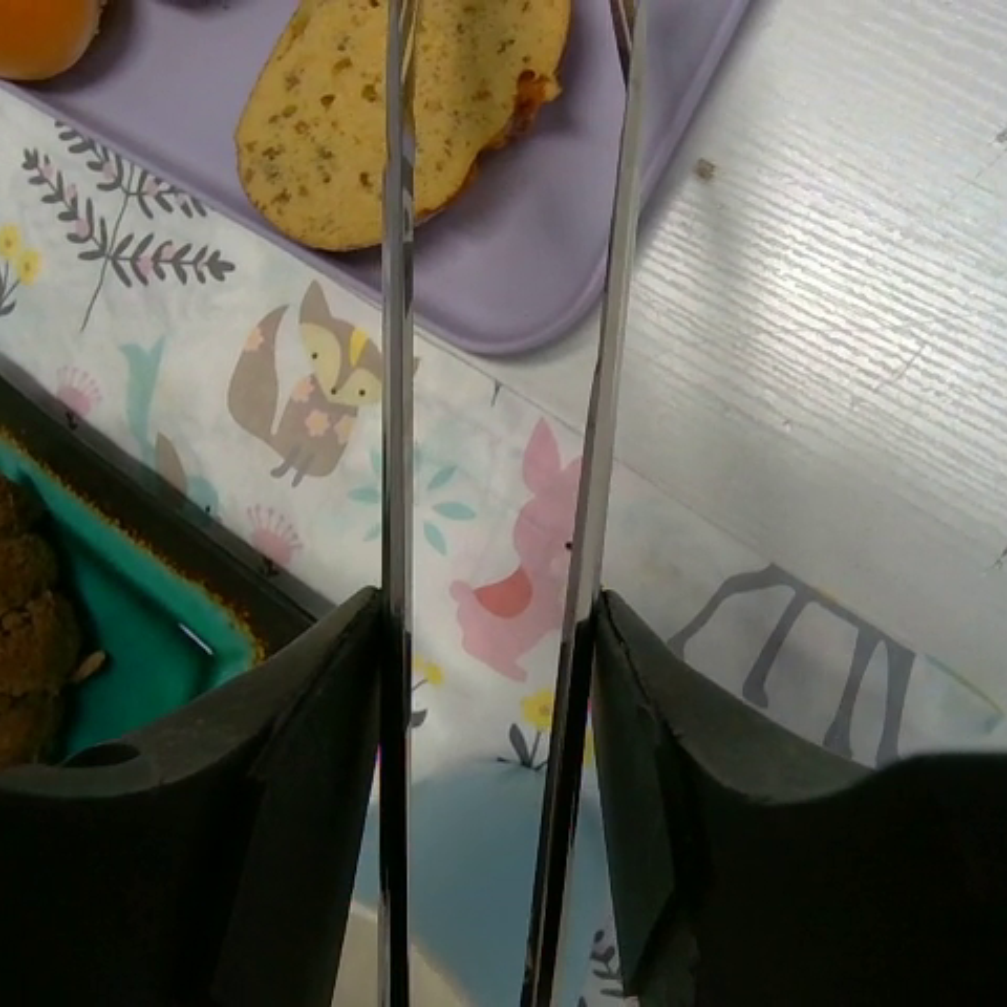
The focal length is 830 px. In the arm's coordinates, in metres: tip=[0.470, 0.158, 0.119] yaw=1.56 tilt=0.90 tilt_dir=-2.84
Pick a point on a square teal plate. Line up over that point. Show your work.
Square teal plate: at (181, 607)
Where the gripper would land: (626, 557)
Gap right in the picture ≈ -0.160 m
Gap up in the picture ≈ -0.024 m
Picture right, in the arm's axes = (cos(yaw), sin(yaw)) = (cos(1.56), sin(1.56)) = (0.011, 1.000)
Picture up, in the arm's axes = (-sin(yaw), cos(yaw)) = (-1.000, 0.011)
Move = gap right * picture right + gap up * picture up = -0.160 * (0.011, 1.000) + (-0.024) * (-1.000, 0.011) = (0.022, -0.160) m
Target = tip + move = (0.470, 0.158) + (0.022, -0.160) = (0.492, -0.002) m
Distance to move = sqrt(0.022^2 + (-0.160)^2) = 0.162 m
Lined up to begin with (within 0.02 m)? 0.162 >= 0.02, so no
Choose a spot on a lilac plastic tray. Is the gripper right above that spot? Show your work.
Lilac plastic tray: at (512, 256)
Where the gripper would land: (626, 557)
Gap right in the picture ≈ -0.034 m
Gap up in the picture ≈ 0.089 m
Picture right, in the arm's axes = (cos(yaw), sin(yaw)) = (cos(1.56), sin(1.56)) = (0.011, 1.000)
Picture up, in the arm's axes = (-sin(yaw), cos(yaw)) = (-1.000, 0.011)
Move = gap right * picture right + gap up * picture up = -0.034 * (0.011, 1.000) + 0.089 * (-1.000, 0.011) = (-0.089, -0.033) m
Target = tip + move = (0.470, 0.158) + (-0.089, -0.033) = (0.381, 0.125) m
Distance to move = sqrt((-0.089)^2 + (-0.033)^2) = 0.095 m
Lined up (within 0.02 m)? 0.095 >= 0.02, so no
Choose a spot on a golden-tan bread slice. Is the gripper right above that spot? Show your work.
Golden-tan bread slice: at (489, 53)
Where the gripper would land: (626, 557)
Gap right in the picture ≈ -0.030 m
Gap up in the picture ≈ 0.136 m
Picture right, in the arm's axes = (cos(yaw), sin(yaw)) = (cos(1.56), sin(1.56)) = (0.011, 1.000)
Picture up, in the arm's axes = (-sin(yaw), cos(yaw)) = (-1.000, 0.011)
Move = gap right * picture right + gap up * picture up = -0.030 * (0.011, 1.000) + 0.136 * (-1.000, 0.011) = (-0.136, -0.029) m
Target = tip + move = (0.470, 0.158) + (-0.136, -0.029) = (0.334, 0.129) m
Distance to move = sqrt((-0.136)^2 + (-0.029)^2) = 0.139 m
Lined up (within 0.02 m)? 0.139 >= 0.02, so no
